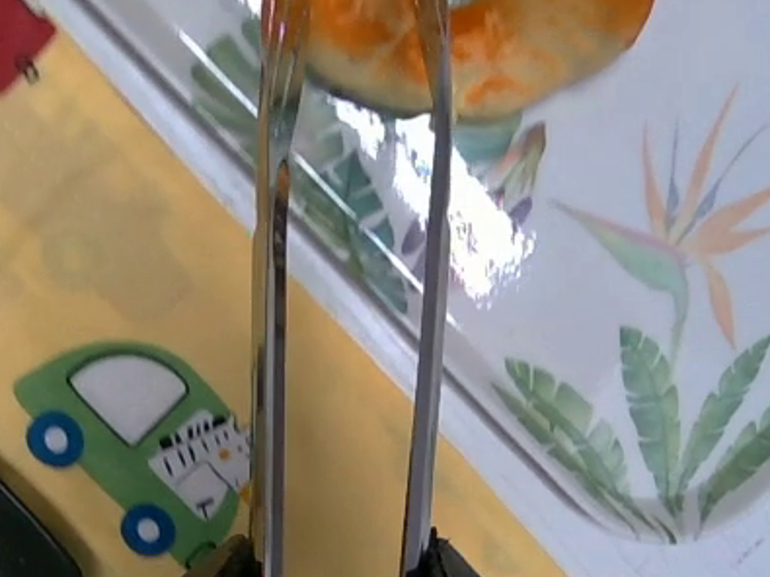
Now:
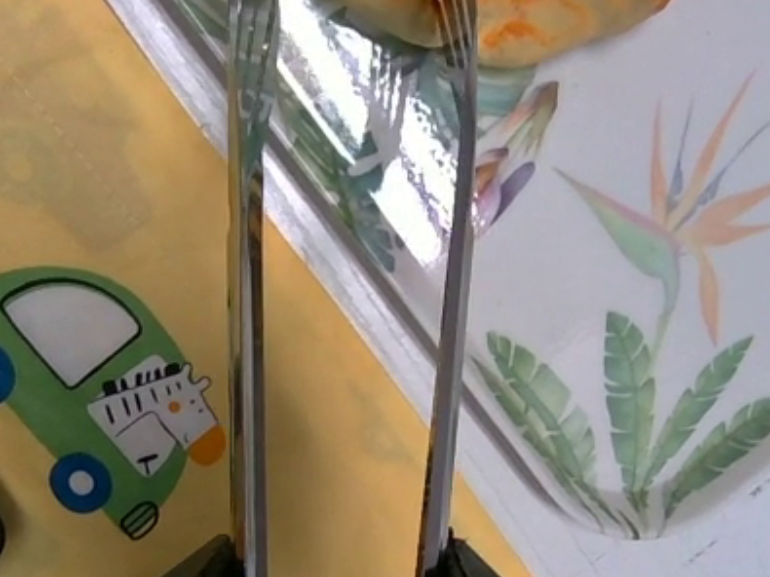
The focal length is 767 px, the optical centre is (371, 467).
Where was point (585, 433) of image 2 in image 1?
[613, 445]
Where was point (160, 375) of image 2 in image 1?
[209, 427]
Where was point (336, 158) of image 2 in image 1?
[345, 218]
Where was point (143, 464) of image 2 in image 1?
[201, 509]
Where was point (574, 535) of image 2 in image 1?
[614, 544]
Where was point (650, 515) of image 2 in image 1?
[686, 519]
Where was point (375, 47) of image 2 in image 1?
[371, 116]
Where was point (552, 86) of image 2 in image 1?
[539, 127]
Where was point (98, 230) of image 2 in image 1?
[144, 306]
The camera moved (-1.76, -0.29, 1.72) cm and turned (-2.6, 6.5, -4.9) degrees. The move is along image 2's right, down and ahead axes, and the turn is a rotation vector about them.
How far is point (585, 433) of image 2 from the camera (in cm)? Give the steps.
In image 1: (613, 445)
Lens distortion: small
Without the rotation = (613, 445) rotated by (2.6, -6.5, 4.9) degrees = (523, 428)
Shift in x = 523 - 585 = -62 px
Pixels from centre = 523 - 371 = 152 px
Depth = (focal length * move right - pixels from centre * move ahead) / shift = (767 * (-1.76) - 152 * 1.72) / (-62) = (-1349.92 - 261.44) / (-62) = -1611.36 / (-62) = 26.0 cm
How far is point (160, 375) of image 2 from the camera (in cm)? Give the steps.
In image 1: (209, 427)
Lens distortion: small
Without the rotation = (209, 427) rotated by (2.6, -6.5, 4.9) degrees = (120, 372)
Shift in x = 120 - 160 = -40 px
Pixels from centre = 120 - 371 = -251 px
Depth = (focal length * move right - pixels from centre * move ahead) / shift = (767 * (-1.76) - (-251) * 1.72) / (-40) = (-1349.92 - (-431.72)) / (-40) = -918.2 / (-40) = 23.0 cm
